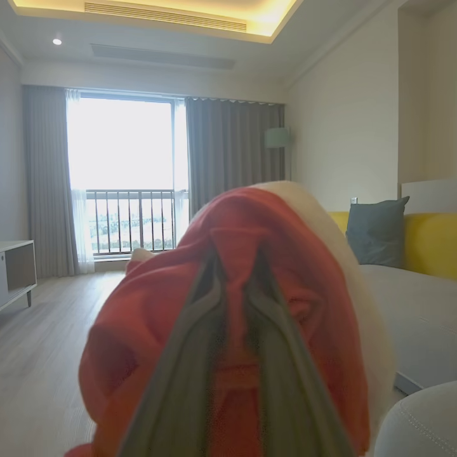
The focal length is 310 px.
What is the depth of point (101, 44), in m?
2.927
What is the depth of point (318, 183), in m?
3.338
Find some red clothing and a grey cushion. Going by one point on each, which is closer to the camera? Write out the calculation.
Red clothing: pixel (247, 221), depth ~ 9.8 cm
Grey cushion: pixel (374, 233), depth ~ 181.3 cm
Comparison: 9.8 < 181.3
Answer: red clothing
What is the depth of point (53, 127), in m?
3.135
